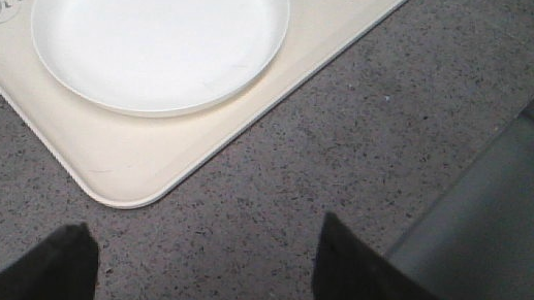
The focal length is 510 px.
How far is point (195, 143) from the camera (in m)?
0.327
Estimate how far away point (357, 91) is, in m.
0.346
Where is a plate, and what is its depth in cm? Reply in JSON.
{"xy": [159, 17], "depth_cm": 38.0}
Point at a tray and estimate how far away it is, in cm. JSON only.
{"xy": [127, 159], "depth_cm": 32.3}
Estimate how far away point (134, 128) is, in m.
0.335
